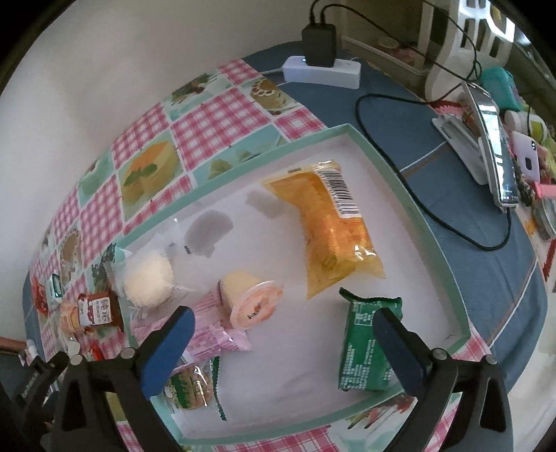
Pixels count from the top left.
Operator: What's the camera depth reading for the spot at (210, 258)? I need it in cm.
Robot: About 19.4 centimetres
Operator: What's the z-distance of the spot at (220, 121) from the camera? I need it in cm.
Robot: About 24.9 centimetres
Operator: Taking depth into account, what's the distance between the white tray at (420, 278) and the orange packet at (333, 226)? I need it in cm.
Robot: About 9.7 centimetres
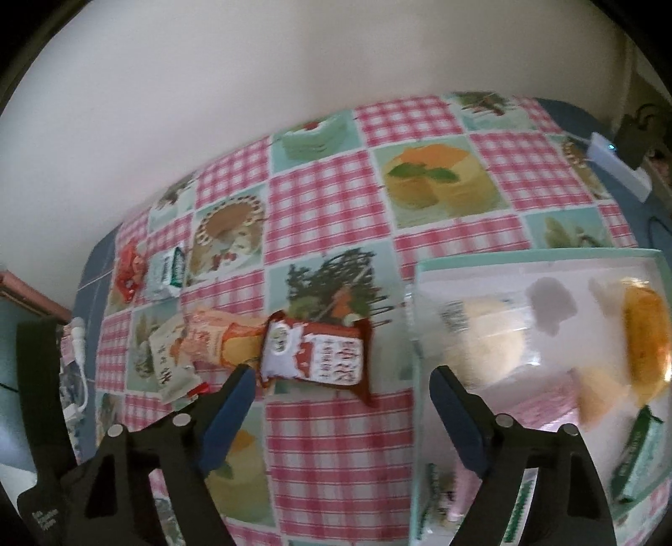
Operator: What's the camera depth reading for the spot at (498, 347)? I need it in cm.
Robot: About 11.9 centimetres
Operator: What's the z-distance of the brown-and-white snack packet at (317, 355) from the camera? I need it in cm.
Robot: About 16.0 centimetres
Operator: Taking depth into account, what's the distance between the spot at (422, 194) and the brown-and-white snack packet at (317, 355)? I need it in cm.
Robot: About 17.1 centimetres
